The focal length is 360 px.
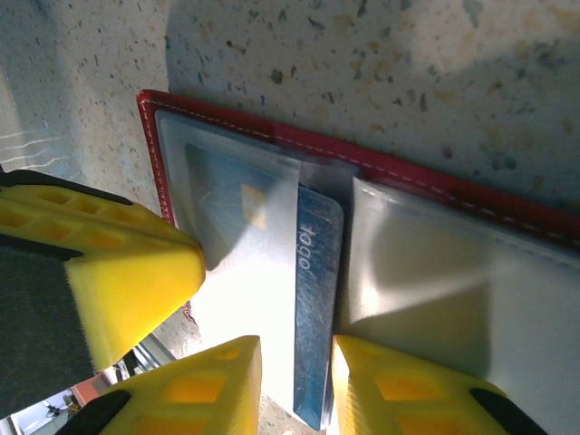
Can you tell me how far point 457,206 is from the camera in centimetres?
6.0

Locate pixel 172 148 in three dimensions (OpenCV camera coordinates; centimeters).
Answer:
(-3.7, -2.3, 11.1)

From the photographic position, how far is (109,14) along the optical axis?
12.2cm

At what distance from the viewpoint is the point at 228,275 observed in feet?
0.384

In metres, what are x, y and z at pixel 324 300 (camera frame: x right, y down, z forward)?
(0.008, 0.019, 0.087)

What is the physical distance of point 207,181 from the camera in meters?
0.104

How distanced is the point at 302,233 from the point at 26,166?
39.0cm

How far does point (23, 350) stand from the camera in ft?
0.296

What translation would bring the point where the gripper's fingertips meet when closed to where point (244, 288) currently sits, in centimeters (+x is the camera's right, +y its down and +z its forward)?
(-1.6, -1.3, 2.0)

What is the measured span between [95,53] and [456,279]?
15.5 cm

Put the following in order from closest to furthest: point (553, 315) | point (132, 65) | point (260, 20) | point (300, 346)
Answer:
point (553, 315), point (260, 20), point (300, 346), point (132, 65)

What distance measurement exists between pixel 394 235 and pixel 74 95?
0.182 metres

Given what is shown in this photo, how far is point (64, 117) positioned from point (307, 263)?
19.2 cm

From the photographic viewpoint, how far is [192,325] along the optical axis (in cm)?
18.8

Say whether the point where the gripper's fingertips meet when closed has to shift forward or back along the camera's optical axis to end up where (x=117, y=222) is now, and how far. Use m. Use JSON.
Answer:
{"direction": "forward", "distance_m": 0.019}

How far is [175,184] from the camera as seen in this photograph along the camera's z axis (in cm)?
12.0

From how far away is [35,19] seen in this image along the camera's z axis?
0.568 ft

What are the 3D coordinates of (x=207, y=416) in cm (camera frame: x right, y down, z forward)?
(-1.3, 3.1, 5.7)

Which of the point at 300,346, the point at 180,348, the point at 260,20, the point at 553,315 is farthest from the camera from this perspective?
the point at 180,348

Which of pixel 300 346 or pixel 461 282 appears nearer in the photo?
pixel 461 282

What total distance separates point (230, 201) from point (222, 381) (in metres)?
0.048

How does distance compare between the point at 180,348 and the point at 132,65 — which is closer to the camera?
the point at 132,65

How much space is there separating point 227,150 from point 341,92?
0.034m

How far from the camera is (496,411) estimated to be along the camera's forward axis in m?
0.056

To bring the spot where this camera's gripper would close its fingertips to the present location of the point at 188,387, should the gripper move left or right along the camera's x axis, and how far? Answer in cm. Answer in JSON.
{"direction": "left", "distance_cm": 2.2}

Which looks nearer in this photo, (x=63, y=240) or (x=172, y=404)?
(x=172, y=404)

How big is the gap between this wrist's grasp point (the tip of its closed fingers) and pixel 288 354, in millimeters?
18
